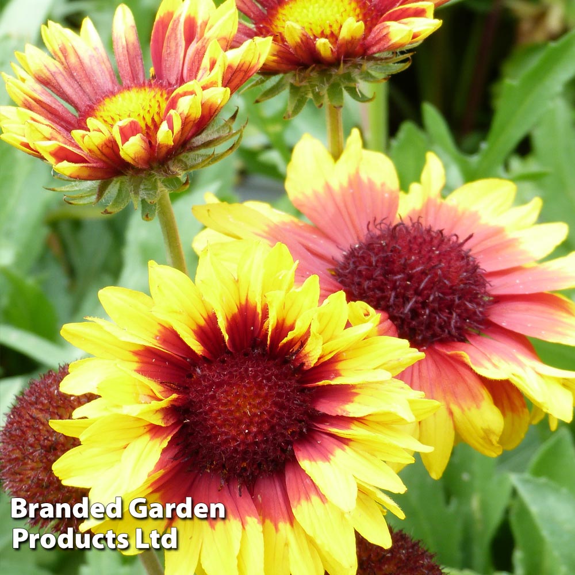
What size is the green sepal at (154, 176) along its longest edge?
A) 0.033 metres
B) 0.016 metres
A)
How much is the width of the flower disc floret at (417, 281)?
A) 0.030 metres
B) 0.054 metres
A)
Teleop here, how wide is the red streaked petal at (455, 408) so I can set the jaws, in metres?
0.014 metres
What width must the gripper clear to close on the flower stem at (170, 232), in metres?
0.003 metres
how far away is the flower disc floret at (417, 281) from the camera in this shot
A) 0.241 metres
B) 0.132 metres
A)
